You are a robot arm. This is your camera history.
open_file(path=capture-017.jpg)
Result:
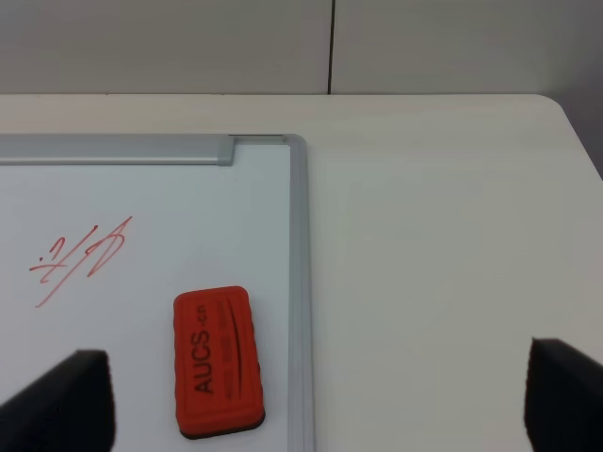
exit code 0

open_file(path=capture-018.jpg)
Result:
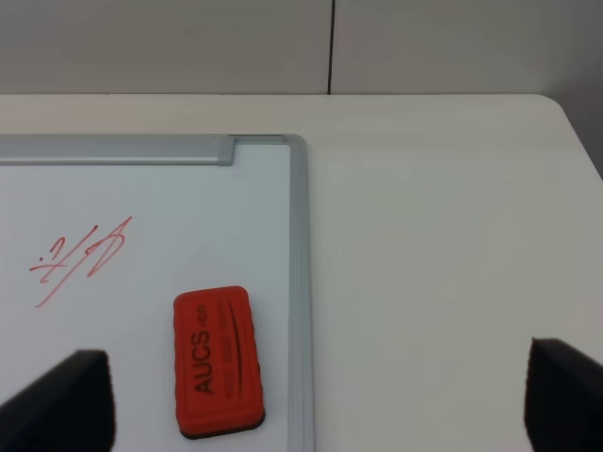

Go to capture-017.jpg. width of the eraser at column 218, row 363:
2.1 in
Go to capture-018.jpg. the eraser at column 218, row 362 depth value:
14.9 in
